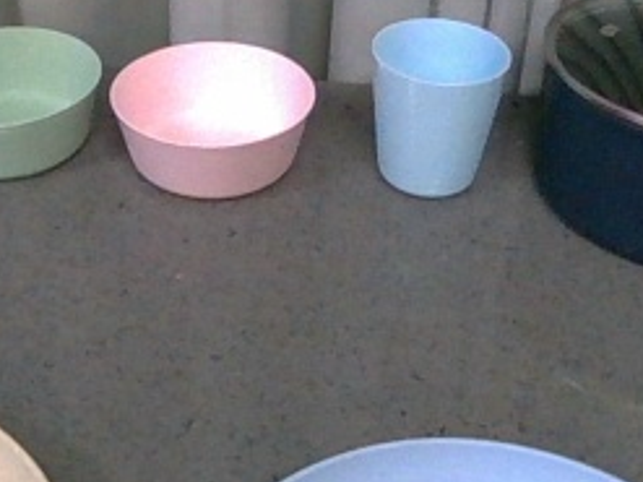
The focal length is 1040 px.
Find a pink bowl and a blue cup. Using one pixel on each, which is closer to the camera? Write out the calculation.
Pink bowl: pixel (209, 113), depth: about 63.3 cm
Blue cup: pixel (417, 155), depth: about 56.1 cm
Compare the depths: 56.1 < 63.3
Closer: blue cup
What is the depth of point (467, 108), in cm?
54.0
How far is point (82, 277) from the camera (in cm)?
51.7
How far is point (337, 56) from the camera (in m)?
0.682
